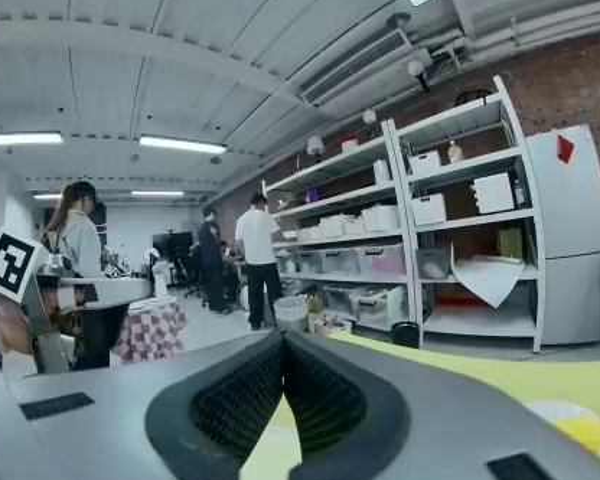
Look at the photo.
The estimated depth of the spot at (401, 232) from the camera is 1.8 m.
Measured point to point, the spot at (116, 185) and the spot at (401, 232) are 5.7 m apart.
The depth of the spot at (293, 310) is 2.1 m.
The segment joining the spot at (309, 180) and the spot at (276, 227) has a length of 0.9 m.
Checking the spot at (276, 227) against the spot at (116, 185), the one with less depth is the spot at (276, 227).
